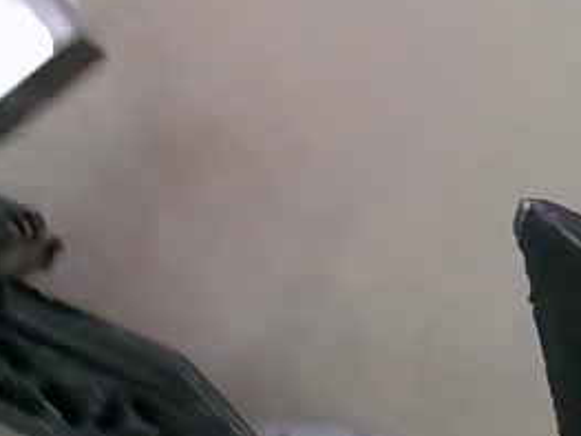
<question>Is the gap between the camera and the spot at (27, 67) smaller than 80 mm?</question>
<answer>No.</answer>
<question>Seen from the camera, which is farther off, the spot at (113, 355) or the spot at (283, 414)?</question>
<answer>That's the spot at (283, 414).</answer>
<question>Can you tell if the spot at (579, 383) is more than 40 mm away from the camera?</question>
<answer>Yes.</answer>
<question>Let me check the distance from the spot at (18, 80) to the spot at (579, 383). Roughly is fine.</question>
<answer>roughly 121 mm</answer>
<question>Looking at this photo, is the spot at (542, 218) farther from the camera than the spot at (18, 80)?</question>
<answer>No.</answer>
<question>Work out how far the spot at (27, 67) is from the spot at (113, 355). Roughly is fine.</question>
<answer>It comes to 62 mm.</answer>
<question>If you stretched a string from the spot at (283, 414) straight to the spot at (542, 218), how long would it be? Roughly is fine.</question>
<answer>Straight line: 145 mm.</answer>
